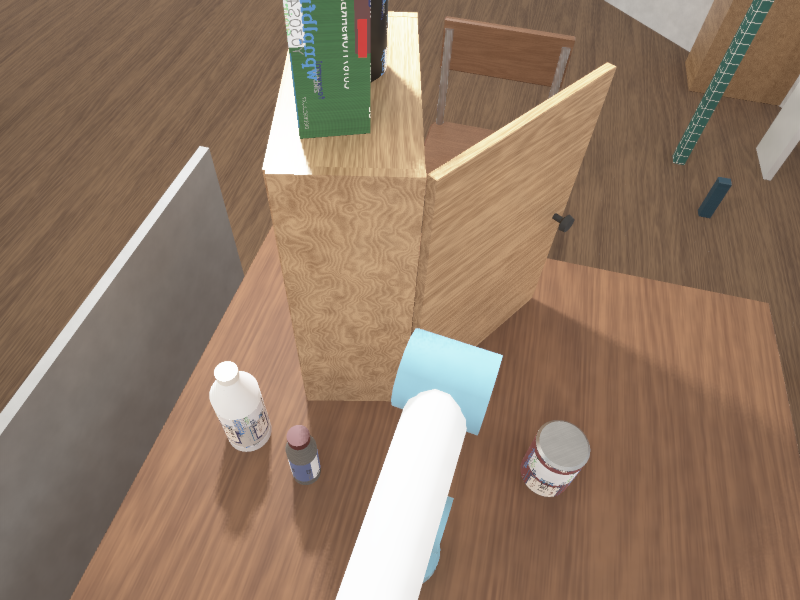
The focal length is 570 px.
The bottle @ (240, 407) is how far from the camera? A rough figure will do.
The depth of the bottle @ (240, 407) is 76 centimeters.
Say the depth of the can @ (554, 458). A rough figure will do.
By my estimate, the can @ (554, 458) is 76 centimeters from the camera.
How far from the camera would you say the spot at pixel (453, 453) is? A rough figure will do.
The distance from the camera to the spot at pixel (453, 453) is 38 centimeters.
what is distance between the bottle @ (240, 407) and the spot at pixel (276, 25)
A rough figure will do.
Straight-line distance, the bottle @ (240, 407) to the spot at pixel (276, 25): 328 centimeters.
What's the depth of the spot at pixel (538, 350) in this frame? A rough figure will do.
The depth of the spot at pixel (538, 350) is 99 centimeters.
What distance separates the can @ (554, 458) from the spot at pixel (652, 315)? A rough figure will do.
The can @ (554, 458) and the spot at pixel (652, 315) sit about 43 centimeters from each other.
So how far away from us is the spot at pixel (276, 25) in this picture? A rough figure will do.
From the lens, the spot at pixel (276, 25) is about 344 centimeters away.
